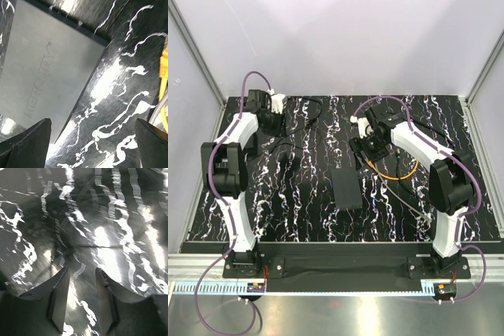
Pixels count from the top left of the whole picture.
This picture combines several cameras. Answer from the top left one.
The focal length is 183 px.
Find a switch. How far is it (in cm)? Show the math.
Pixel: (41, 73)
Opposite edges: (5, 55), (80, 93)
Span in the image = √((80 − 5)² + (93 − 55)²) = 84 px
Physical span ≈ 9.7 cm
Depth = focal length × physical span / span in the image = 183 × 9.7 / 84 = 21.1 cm
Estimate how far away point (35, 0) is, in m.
0.195
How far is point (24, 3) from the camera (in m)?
0.178
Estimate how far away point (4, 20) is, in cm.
21.7
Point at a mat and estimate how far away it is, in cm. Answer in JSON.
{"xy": [116, 101], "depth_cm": 23.0}
